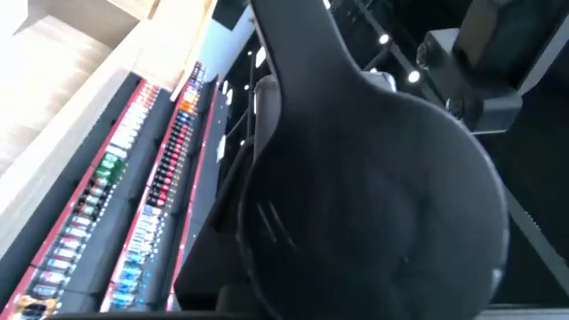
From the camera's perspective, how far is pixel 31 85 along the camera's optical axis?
2.289ft

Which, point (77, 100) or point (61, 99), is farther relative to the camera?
point (61, 99)

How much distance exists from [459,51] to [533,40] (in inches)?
1.67

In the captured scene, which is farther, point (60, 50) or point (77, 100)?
point (60, 50)

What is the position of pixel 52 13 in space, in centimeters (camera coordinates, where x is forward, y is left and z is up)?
(87.6, 70.2, 44.4)

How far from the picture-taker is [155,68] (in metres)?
1.051

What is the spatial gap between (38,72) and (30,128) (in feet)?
0.647

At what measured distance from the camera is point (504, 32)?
0.174m

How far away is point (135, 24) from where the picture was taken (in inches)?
36.75

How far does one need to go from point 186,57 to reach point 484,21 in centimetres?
101.7

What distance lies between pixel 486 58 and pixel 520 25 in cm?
2.3

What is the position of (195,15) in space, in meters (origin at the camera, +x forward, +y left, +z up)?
(0.954, 0.291, 0.476)

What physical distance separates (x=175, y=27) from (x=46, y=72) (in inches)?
15.78

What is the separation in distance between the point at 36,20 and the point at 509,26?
112.7 cm

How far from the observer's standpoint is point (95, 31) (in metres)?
0.922

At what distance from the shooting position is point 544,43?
6.70 inches

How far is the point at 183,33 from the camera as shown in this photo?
986mm

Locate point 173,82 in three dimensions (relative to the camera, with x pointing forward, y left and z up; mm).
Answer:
(1095, 414, 292)

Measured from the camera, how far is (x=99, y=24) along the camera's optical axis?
2.986ft

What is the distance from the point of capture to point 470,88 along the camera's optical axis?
0.190 m

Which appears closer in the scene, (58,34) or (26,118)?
(26,118)
